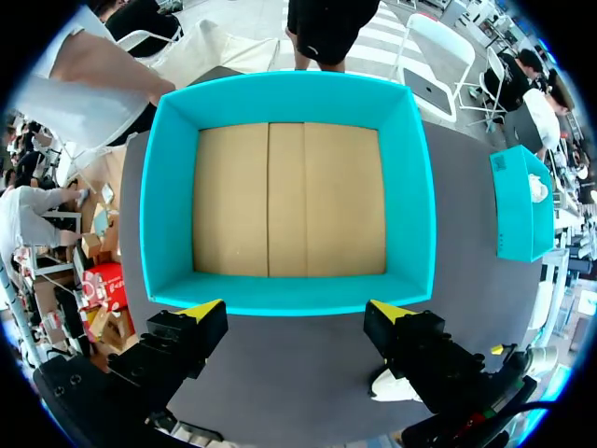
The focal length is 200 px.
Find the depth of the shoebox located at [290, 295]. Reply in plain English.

Its depth is about 9.7in.

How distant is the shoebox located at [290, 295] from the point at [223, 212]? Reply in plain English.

About 7.4in apart.

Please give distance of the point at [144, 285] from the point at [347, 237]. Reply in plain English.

approx 17.6in

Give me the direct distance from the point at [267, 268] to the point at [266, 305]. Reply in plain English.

Roughly 4.8in.

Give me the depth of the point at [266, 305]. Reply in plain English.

About 8.3in.

